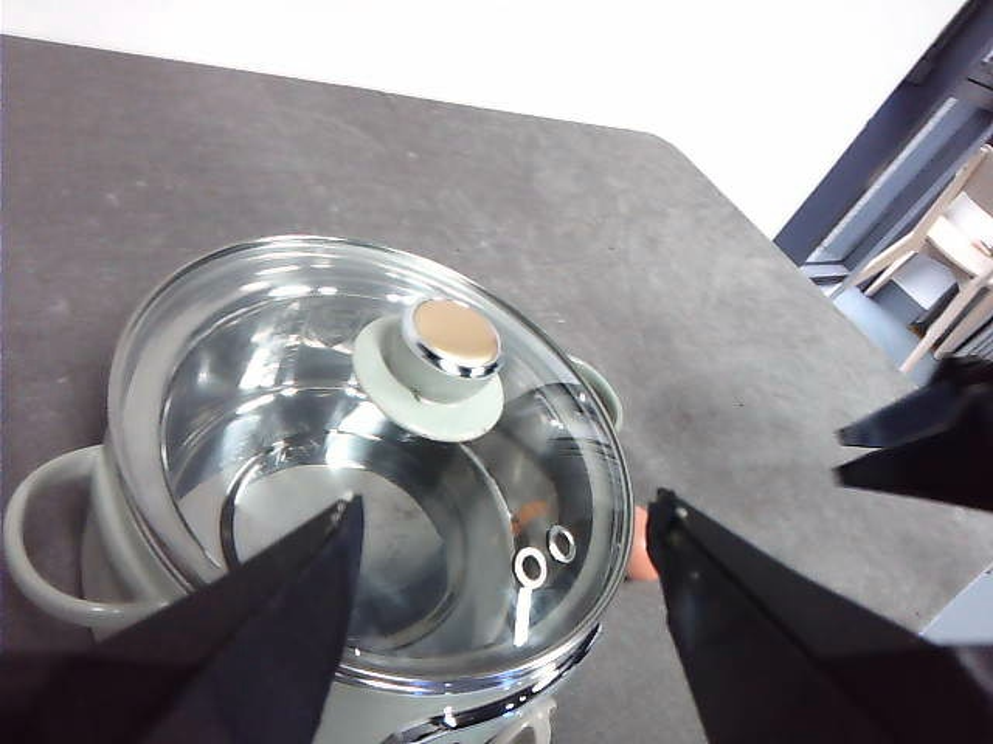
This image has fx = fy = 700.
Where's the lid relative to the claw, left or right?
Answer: Left
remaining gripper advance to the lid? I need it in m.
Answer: About 0.252m
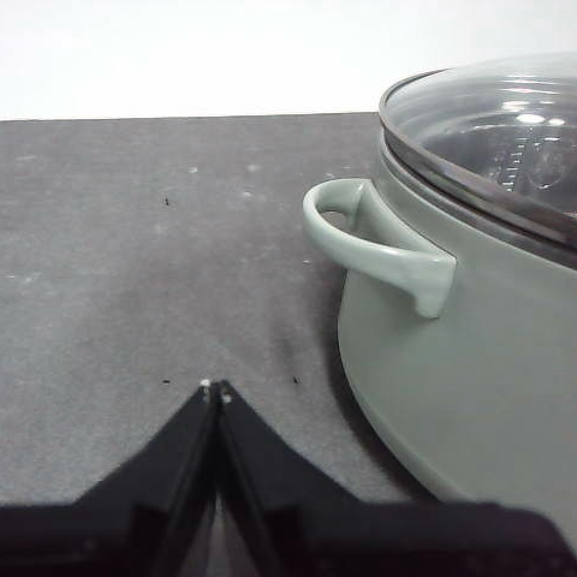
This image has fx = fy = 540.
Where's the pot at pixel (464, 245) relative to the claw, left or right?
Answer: Right
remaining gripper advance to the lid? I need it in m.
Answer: About 0.194m
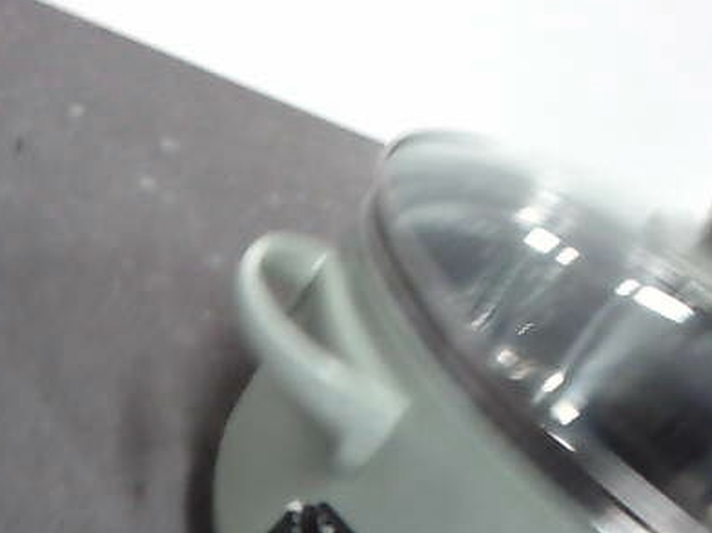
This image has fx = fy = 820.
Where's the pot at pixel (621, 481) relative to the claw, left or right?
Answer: Right
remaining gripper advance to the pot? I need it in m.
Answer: About 0.049m
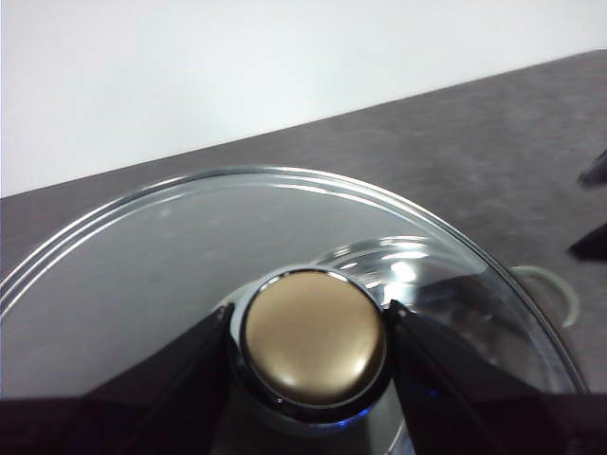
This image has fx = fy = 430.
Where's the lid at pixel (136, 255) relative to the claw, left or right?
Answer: Left
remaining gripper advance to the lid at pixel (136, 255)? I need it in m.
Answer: About 0.099m
